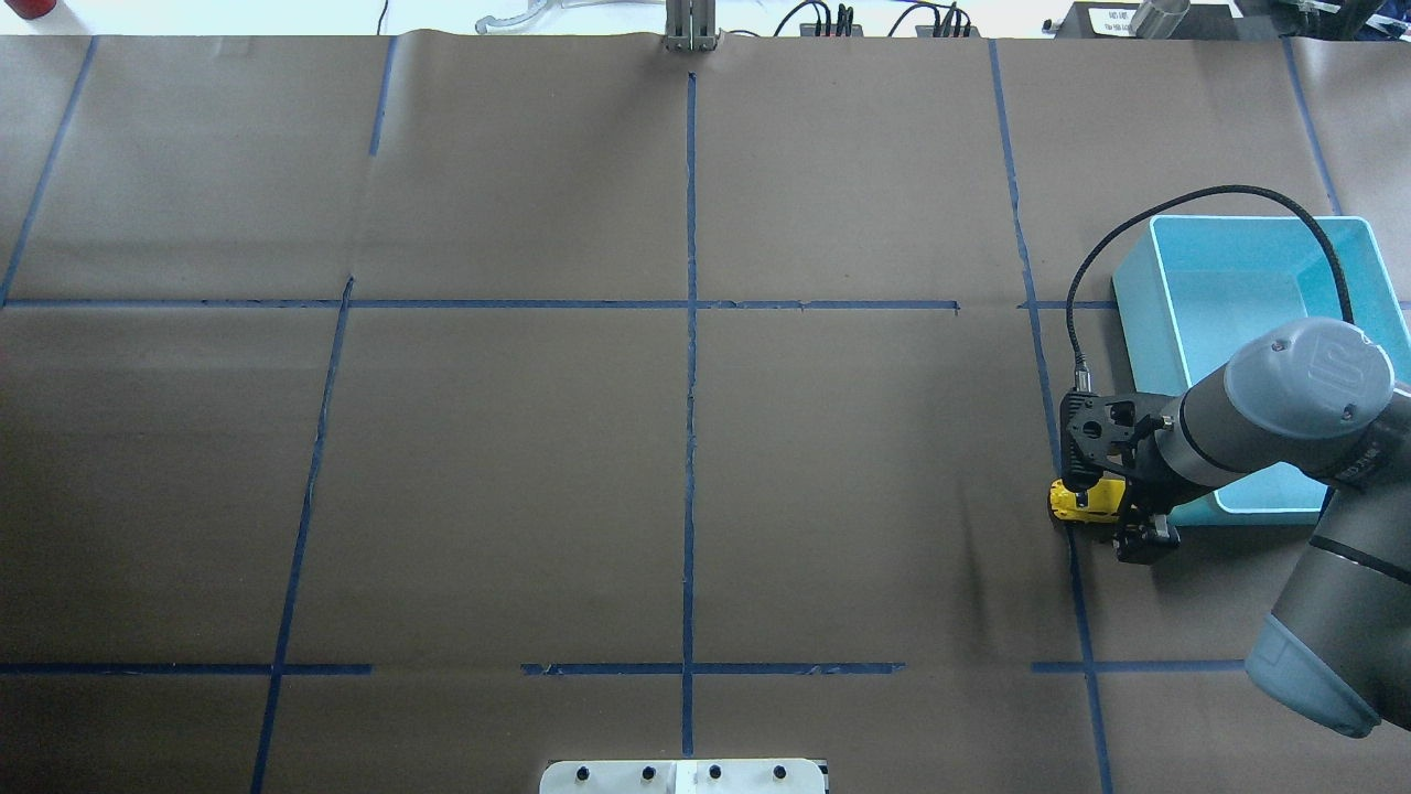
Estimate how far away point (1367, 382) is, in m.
0.462
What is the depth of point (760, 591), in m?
0.786
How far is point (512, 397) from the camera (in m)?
0.855
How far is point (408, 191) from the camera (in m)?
0.946
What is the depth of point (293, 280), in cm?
90.2
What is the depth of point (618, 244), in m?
0.929
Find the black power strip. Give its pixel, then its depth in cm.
(844, 23), 112.6 cm
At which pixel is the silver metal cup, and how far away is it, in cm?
(1151, 19), 107.7 cm
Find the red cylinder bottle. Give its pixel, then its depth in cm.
(28, 9), 116.1 cm
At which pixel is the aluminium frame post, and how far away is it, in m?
(690, 25), 0.993 m
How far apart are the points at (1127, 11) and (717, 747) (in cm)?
113.2
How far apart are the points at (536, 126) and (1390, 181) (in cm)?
108.3
